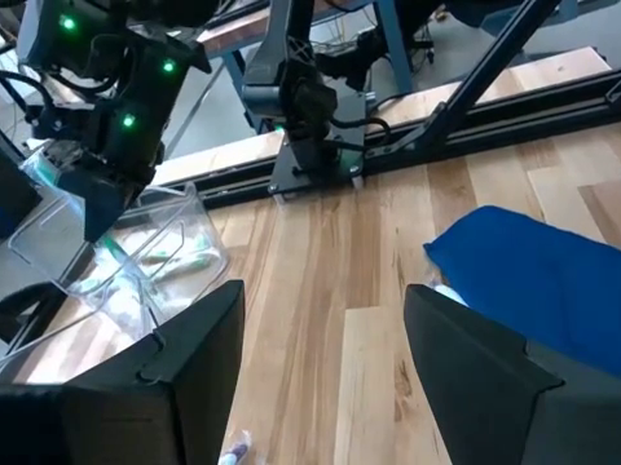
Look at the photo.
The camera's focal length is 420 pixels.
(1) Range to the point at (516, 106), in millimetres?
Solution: 507 millimetres.
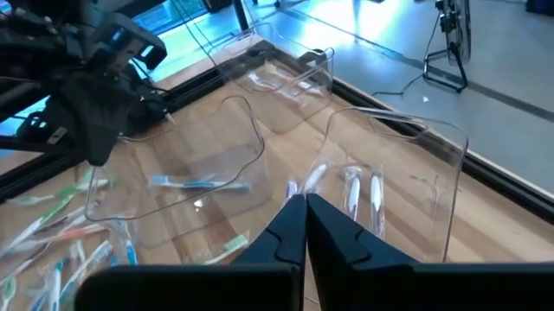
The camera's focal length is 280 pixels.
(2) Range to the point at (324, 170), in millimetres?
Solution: 450 millimetres.
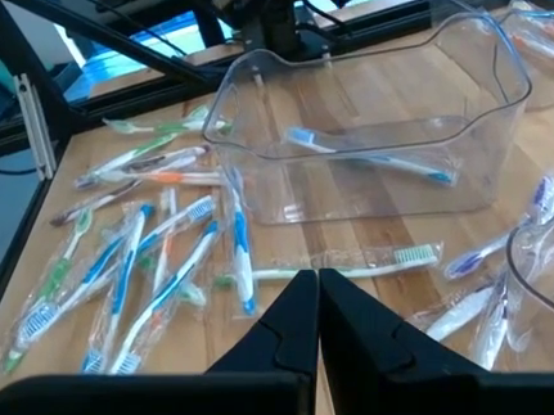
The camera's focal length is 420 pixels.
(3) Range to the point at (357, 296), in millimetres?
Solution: 85 millimetres.
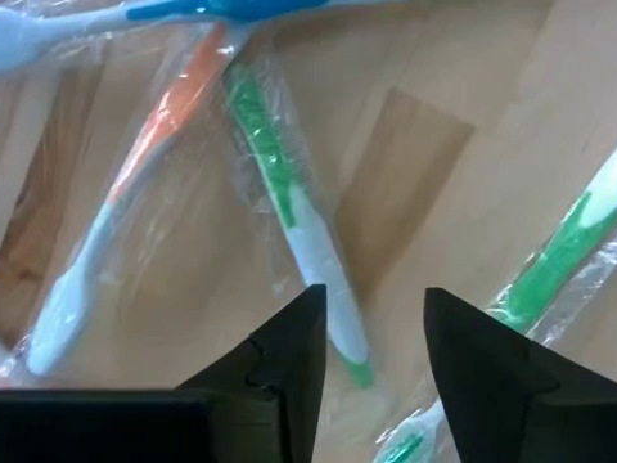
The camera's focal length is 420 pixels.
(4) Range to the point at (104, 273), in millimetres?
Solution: 134 millimetres.
